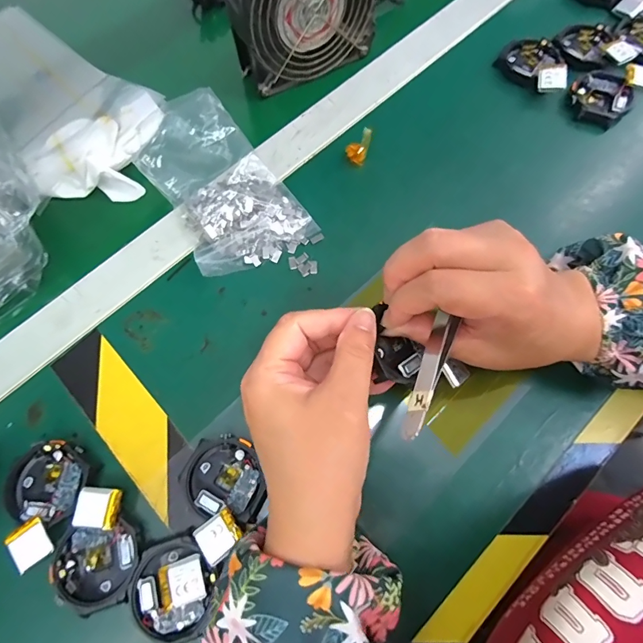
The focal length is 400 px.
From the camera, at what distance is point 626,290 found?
22.3 cm

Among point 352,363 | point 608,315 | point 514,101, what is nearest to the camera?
point 352,363

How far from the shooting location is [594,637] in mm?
157

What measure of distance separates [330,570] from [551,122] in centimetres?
38.5

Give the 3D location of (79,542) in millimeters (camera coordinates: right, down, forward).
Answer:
(-143, 131, 234)

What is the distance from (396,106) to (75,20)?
0.379 m

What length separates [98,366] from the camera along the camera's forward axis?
11.02 inches

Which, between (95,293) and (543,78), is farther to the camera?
(543,78)

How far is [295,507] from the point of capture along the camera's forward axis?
17.0cm

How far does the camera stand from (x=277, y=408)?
0.184 meters

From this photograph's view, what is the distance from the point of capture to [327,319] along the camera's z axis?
0.694 ft

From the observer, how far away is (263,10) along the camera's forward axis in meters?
0.314

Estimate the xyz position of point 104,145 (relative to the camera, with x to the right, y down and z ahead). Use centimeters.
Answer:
(-17.8, -14.4, 32.6)

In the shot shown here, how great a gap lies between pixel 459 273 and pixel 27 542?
0.281 meters

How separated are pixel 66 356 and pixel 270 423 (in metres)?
0.189

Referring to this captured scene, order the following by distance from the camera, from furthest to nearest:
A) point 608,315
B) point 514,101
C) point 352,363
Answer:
point 514,101 > point 608,315 > point 352,363

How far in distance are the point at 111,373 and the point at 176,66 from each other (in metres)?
0.371

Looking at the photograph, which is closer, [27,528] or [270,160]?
[27,528]

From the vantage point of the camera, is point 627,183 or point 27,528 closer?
point 27,528

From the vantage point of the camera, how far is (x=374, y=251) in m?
0.304

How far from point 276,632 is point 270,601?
0.010 meters

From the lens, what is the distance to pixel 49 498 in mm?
246

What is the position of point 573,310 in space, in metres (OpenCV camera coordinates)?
(0.133, -0.006, 0.210)
